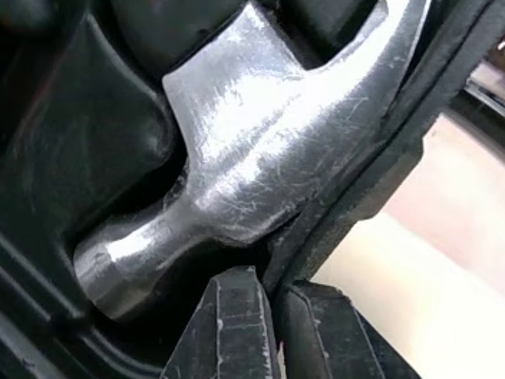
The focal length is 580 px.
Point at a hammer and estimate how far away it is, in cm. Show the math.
Position in the image: (270, 127)
Edges: (205, 45), (325, 179)
Apparent size = sqrt((325 - 205)^2 + (179 - 45)^2) = 180 px
Physical size ≈ 3.4 cm
Distance = focal length * physical size / apparent size = 580 * 3.4 / 180 = 11.0 cm
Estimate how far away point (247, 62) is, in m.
0.10
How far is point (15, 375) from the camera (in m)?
0.12
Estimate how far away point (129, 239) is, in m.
0.12
